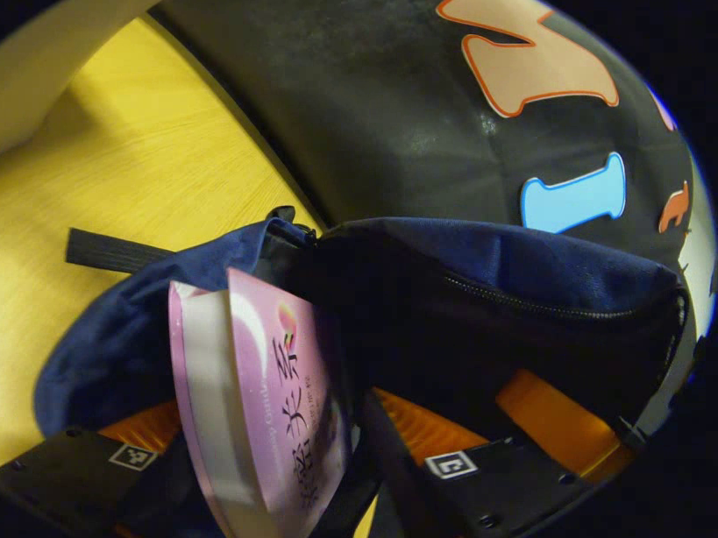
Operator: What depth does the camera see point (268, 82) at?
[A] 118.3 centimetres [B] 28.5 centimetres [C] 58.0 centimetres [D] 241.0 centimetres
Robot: B
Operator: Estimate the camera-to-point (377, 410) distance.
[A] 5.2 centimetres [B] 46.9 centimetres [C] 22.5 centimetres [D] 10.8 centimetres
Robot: D
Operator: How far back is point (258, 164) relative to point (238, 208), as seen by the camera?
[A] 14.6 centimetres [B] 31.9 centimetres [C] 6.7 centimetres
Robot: C
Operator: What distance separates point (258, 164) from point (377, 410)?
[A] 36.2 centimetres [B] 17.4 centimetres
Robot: A
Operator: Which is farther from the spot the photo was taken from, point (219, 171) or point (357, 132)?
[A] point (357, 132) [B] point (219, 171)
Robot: A
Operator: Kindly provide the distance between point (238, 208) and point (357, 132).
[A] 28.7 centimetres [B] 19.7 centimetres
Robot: B
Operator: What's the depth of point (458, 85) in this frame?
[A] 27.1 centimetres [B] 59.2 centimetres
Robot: A
